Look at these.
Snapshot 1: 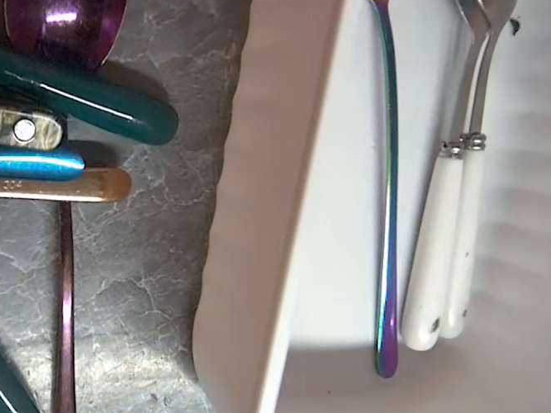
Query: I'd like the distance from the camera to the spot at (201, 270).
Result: ~8.8 inches.
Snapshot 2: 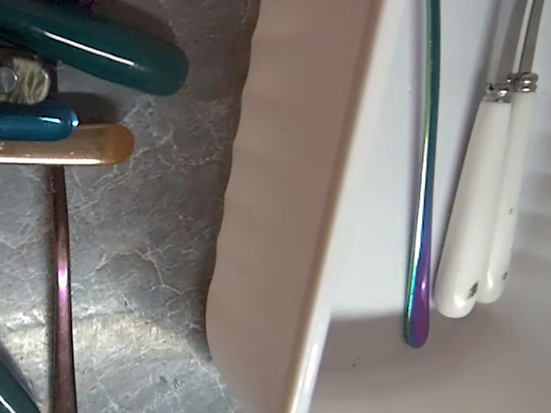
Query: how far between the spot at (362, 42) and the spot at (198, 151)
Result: ~2.9 inches.
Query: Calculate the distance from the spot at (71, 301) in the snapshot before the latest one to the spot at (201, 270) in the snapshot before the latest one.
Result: ~2.2 inches.
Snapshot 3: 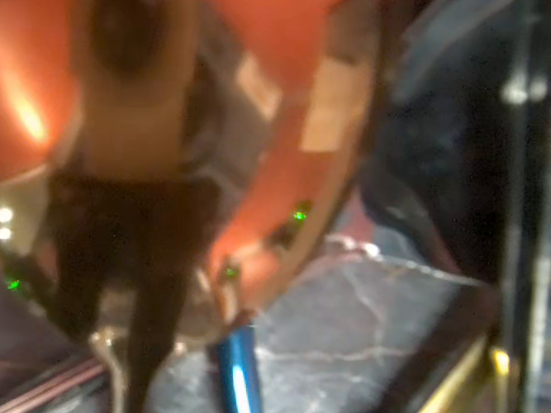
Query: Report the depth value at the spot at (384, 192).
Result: ~2.7 inches.
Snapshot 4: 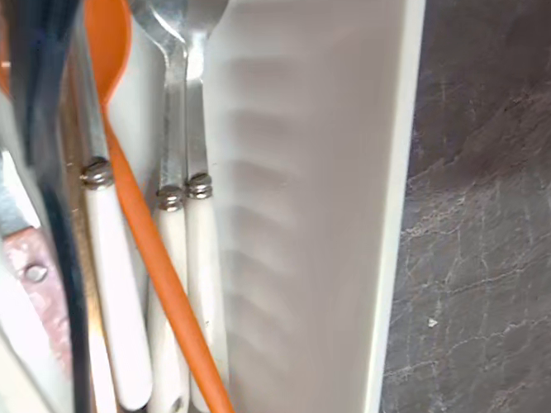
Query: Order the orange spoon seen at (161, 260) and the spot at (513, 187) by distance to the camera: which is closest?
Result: The orange spoon seen at (161, 260).
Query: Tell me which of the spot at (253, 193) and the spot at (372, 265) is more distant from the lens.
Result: The spot at (253, 193).
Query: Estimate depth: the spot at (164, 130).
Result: ~6.7 inches.
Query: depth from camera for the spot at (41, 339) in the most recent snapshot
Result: ~6.5 inches.
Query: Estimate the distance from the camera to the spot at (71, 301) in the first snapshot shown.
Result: ~7.4 inches.
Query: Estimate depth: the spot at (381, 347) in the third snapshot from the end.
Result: ~10.1 inches.
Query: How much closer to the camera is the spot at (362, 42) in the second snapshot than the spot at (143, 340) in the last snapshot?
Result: 2.0 inches.
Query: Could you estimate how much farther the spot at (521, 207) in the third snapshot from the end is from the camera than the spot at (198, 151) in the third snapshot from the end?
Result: ~3.4 inches.
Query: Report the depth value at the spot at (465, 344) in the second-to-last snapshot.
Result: ~3.6 inches.
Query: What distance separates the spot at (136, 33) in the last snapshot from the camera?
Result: ~6.3 inches.
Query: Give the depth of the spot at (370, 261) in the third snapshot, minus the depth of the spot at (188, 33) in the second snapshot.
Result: -3.6 inches.
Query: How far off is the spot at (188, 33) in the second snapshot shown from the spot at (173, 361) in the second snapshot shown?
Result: ~4.2 inches.
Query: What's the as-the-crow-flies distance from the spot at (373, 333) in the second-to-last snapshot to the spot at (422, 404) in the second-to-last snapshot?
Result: ~0.6 inches.
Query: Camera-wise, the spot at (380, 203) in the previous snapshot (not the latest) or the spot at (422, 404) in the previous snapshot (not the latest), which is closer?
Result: The spot at (380, 203) in the previous snapshot (not the latest).
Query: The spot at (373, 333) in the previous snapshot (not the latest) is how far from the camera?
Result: ~3.4 inches.
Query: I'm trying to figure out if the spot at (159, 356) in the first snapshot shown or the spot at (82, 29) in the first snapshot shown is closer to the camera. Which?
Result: The spot at (82, 29) in the first snapshot shown.
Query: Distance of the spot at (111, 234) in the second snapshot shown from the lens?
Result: ~6.8 inches.
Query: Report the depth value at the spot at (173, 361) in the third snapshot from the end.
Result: ~7.9 inches.
